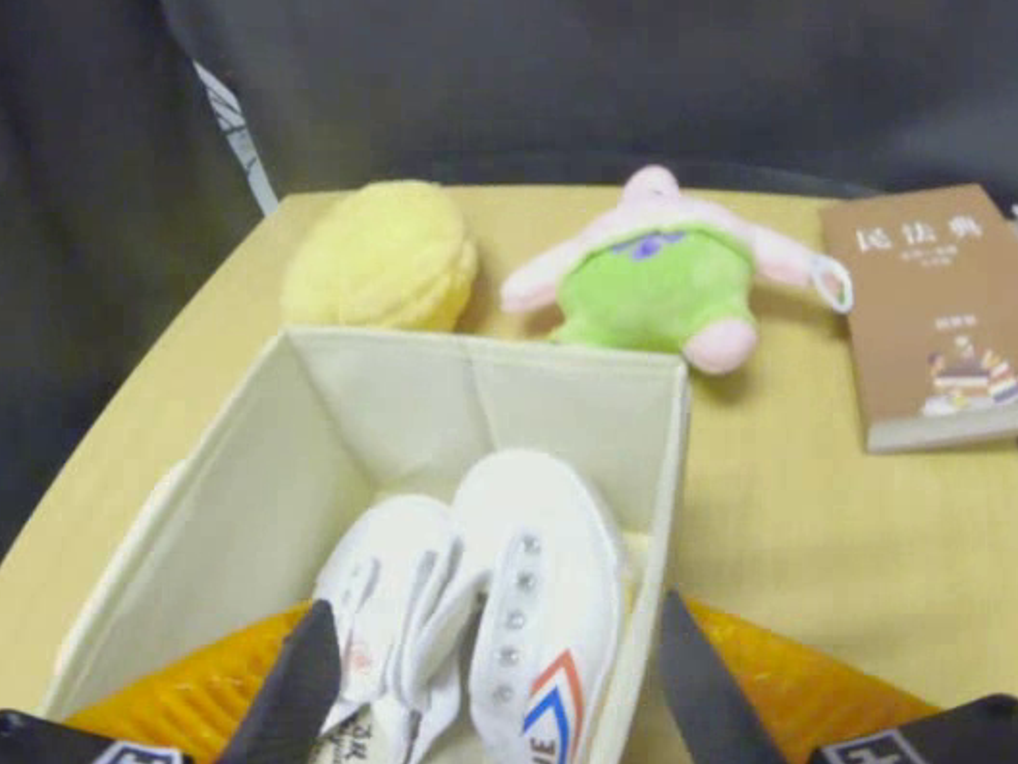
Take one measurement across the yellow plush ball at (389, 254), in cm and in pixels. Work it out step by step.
Physical span ≈ 14.2 cm
Edge pixels: (298, 249), (477, 259)
Apparent span = √((477 - 298)² + (259 - 249)²) = 179 px
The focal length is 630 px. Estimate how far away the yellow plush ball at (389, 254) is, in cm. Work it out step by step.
Depth = focal length · physical span / apparent span = 630 · 14.2 / 179 = 50.0 cm
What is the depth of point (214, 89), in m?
0.728
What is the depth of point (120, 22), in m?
0.570
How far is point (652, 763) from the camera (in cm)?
27.1
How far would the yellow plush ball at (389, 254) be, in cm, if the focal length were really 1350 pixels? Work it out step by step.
Depth = focal length · physical span / apparent span = 1350 · 14.2 / 179 = 107.1 cm
